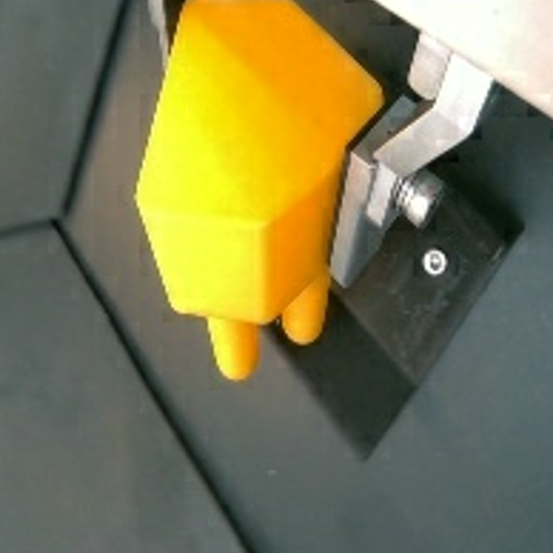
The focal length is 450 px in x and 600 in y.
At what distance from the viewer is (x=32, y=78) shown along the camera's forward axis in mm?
338

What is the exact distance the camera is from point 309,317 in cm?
17.9

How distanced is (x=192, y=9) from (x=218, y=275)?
64 millimetres

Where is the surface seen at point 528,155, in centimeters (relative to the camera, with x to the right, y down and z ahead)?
(11.3, -4.1, 20.5)

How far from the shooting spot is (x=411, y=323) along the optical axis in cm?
23.2

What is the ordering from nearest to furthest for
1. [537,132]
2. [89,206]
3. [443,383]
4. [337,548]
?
[537,132] < [443,383] < [337,548] < [89,206]

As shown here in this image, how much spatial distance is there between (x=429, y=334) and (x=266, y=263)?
141 mm

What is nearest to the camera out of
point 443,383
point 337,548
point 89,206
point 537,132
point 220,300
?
point 220,300

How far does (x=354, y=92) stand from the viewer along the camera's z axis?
124 millimetres

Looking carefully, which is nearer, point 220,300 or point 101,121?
point 220,300

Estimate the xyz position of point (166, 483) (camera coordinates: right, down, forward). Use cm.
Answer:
(-7.9, 11.1, 31.9)

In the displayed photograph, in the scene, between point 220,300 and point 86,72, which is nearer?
point 220,300

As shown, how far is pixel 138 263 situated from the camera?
0.348 metres

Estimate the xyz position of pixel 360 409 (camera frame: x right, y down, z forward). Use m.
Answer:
(0.042, 0.050, 0.228)

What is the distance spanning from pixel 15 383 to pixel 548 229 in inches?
14.57

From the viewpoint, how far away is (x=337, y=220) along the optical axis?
128mm

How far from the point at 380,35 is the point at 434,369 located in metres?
0.133

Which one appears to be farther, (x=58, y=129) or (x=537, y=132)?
(x=58, y=129)

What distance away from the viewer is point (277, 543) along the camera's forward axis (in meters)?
0.300

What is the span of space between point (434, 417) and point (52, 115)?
0.329 m

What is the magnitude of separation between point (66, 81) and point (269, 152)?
0.298 metres

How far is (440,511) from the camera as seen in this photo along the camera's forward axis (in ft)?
0.790

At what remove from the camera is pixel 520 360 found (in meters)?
0.214
